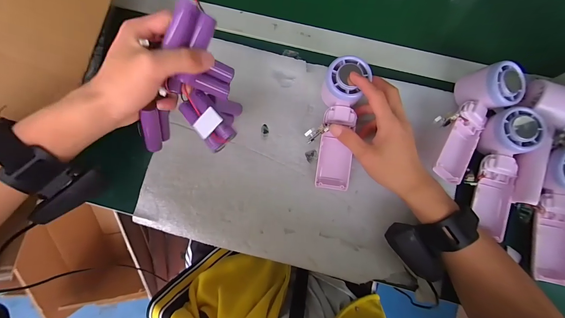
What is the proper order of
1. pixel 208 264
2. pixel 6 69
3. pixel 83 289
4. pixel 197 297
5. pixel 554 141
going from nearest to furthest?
pixel 6 69
pixel 554 141
pixel 197 297
pixel 208 264
pixel 83 289

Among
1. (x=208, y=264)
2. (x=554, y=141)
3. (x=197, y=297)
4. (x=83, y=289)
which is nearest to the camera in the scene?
(x=554, y=141)

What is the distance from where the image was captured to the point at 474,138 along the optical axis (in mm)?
331

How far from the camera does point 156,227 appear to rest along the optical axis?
0.346 metres

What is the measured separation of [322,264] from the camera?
326 millimetres

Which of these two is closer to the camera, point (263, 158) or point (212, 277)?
point (263, 158)

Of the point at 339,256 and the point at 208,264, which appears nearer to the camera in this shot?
the point at 339,256

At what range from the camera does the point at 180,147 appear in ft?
1.156

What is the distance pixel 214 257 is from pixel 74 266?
487 mm

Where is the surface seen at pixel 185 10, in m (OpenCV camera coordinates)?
(-0.086, -0.132, 0.228)

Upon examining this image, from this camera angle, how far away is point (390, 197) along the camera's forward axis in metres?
0.334

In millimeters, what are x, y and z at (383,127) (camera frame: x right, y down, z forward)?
(115, -36, 291)

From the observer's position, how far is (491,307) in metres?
0.292

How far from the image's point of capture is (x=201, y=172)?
0.350 metres

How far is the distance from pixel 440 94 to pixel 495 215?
176 mm

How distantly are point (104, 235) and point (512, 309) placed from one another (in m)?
0.952

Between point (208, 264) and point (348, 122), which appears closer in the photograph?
point (348, 122)

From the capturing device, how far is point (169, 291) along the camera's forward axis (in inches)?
18.04

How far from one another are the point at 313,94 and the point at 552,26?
17.31 inches

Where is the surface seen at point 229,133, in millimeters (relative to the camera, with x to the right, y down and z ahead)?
(-58, -28, 281)

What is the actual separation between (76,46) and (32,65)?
4.6cm

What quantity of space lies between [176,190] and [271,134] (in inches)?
5.91

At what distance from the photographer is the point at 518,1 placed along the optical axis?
52.6 centimetres
